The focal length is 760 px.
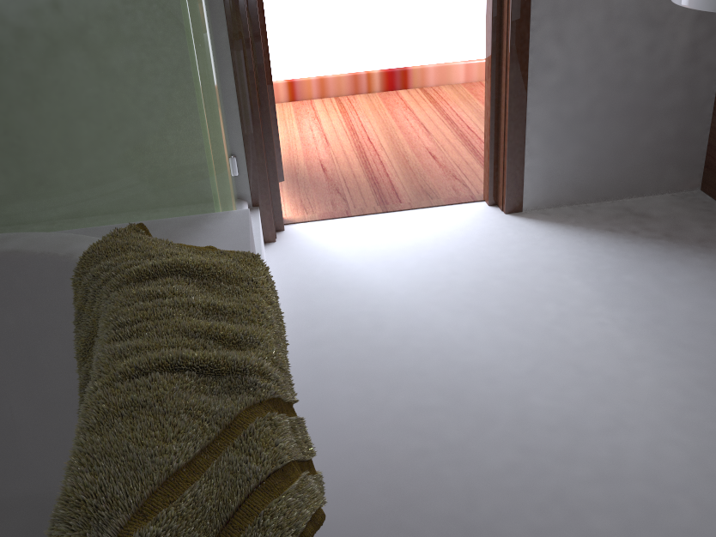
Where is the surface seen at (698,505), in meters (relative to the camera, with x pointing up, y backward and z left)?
(-0.42, -1.38, -0.61)

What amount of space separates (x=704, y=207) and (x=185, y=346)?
77.8 inches

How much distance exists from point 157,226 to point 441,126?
2035mm

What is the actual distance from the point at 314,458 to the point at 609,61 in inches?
59.7

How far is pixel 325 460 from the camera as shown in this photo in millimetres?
1532

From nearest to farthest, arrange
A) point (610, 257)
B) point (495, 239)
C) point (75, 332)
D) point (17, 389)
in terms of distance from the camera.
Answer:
point (75, 332), point (17, 389), point (610, 257), point (495, 239)

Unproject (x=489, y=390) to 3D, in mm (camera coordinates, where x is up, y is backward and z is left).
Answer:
(-270, -1695, -291)

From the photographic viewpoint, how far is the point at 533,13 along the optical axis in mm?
2201

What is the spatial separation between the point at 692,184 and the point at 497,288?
92cm

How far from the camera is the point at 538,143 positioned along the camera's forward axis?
2.40 metres

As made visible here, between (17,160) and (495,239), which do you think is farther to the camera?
(495,239)

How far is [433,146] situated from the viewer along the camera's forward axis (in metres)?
3.09

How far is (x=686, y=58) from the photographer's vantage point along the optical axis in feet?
7.65

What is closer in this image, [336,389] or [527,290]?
[336,389]

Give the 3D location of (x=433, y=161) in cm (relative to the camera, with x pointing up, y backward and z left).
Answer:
(41, -294, -29)

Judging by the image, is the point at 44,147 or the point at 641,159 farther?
the point at 641,159

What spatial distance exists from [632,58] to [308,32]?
181 centimetres

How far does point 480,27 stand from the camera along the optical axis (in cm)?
379

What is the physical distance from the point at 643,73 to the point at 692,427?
1.22m

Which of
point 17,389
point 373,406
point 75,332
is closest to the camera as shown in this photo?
point 75,332

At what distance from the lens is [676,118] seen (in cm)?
242

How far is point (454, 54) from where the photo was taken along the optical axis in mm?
3830

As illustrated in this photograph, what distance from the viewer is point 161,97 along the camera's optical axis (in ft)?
4.68
